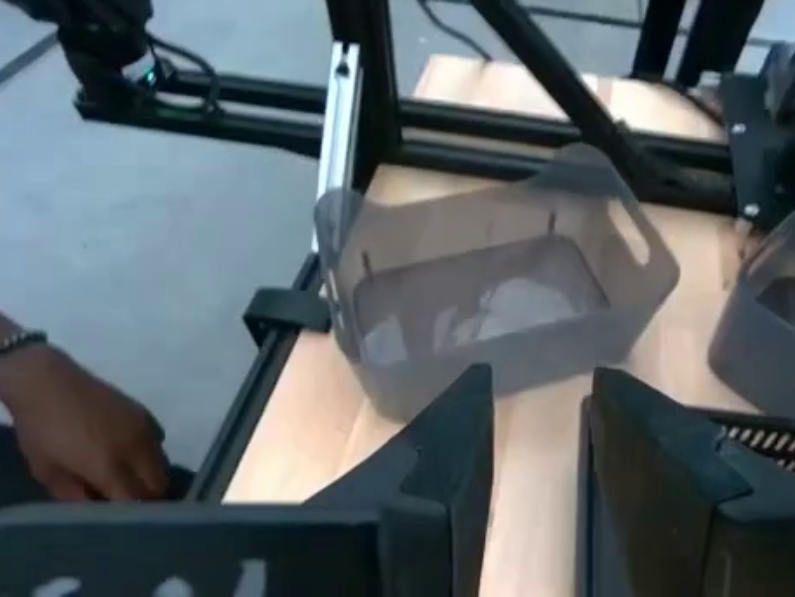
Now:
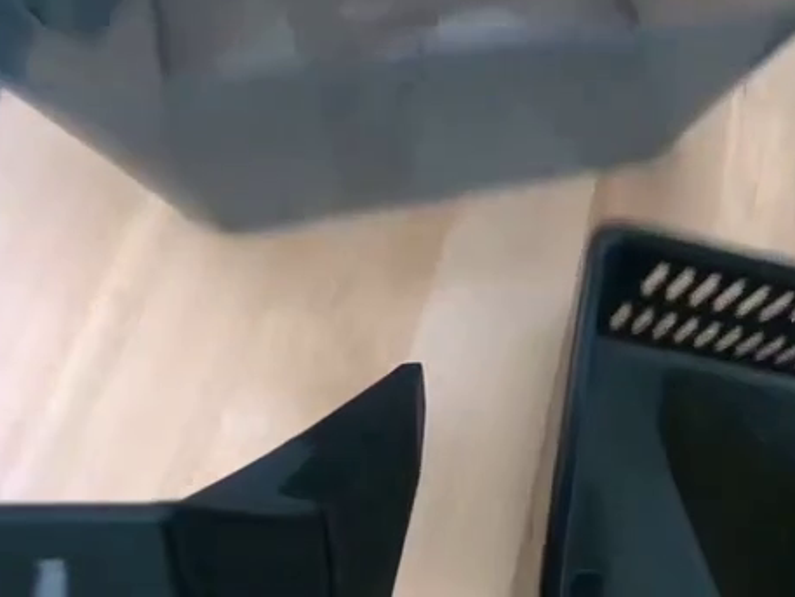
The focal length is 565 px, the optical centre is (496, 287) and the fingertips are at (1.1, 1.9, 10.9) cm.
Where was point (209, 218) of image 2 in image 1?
[397, 414]
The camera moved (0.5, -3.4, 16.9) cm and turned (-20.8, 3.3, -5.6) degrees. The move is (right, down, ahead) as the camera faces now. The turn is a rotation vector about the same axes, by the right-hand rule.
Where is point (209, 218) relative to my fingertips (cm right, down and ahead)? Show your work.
Match in image 1: (397, 414)
Lens distortion: small
Without the rotation = (397, 414) rotated by (20.8, -3.3, 5.6) degrees = (362, 195)
Parallax in x = 362 - 209 = 153 px
Pixels from centre = 362 - 496 = -134 px
Depth = (focal length × move right - pixels from centre × move ahead) / parallax = (565 × 0.5 - (-134) × 16.9) / 153 = (282.5 - (-2264.6)) / 153 = 2547.1 / 153 = 16.6 cm
Right of the camera = (x - centre x) × depth / focal length = (209 - 496) × 16.6 / 565 = -8.4 cm
Down from the camera = (y - centre y) × depth / focal length = (218 - 287) × 16.6 / 565 = -2.0 cm
From the fingertips = (right, down, depth) - fingertips = (-8.4, -2.0, 16.6) - (1.1, 1.9, 10.9) = (-9.5, -3.9, 5.7) cm
Between the fingers? no
